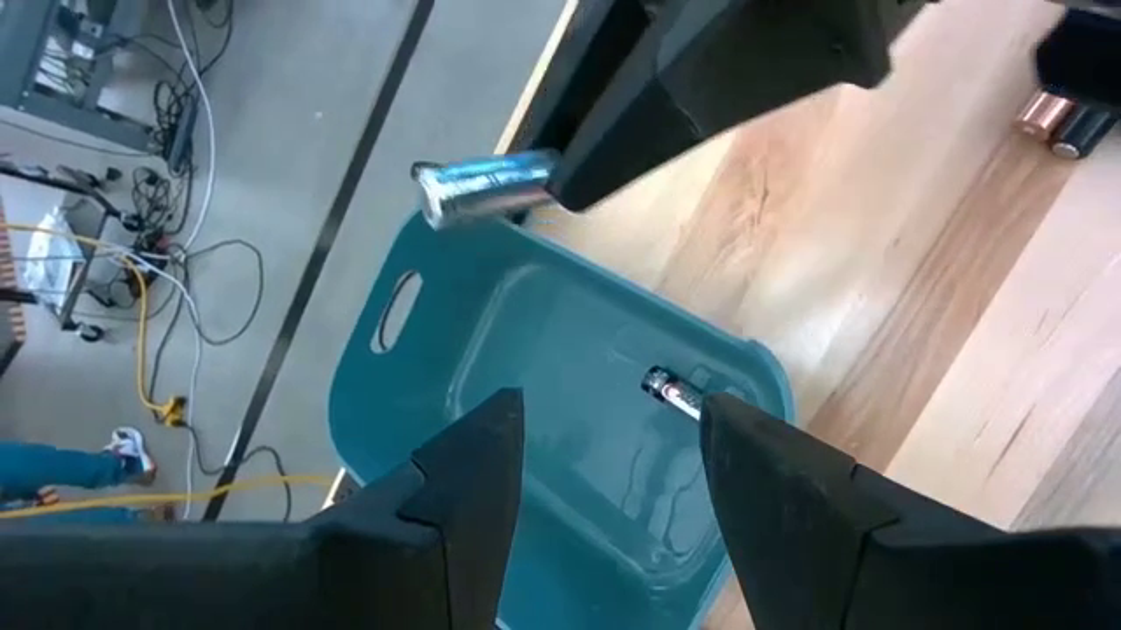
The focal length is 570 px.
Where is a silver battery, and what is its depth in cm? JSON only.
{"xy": [487, 186], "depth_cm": 13.2}
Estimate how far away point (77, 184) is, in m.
2.405
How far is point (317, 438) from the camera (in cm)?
165.2
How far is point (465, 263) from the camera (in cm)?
31.1
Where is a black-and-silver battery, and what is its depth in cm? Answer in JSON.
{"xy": [662, 384], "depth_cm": 27.3}
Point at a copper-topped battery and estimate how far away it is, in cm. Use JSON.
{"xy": [1048, 107], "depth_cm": 21.4}
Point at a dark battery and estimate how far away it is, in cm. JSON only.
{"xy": [1088, 123], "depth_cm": 20.7}
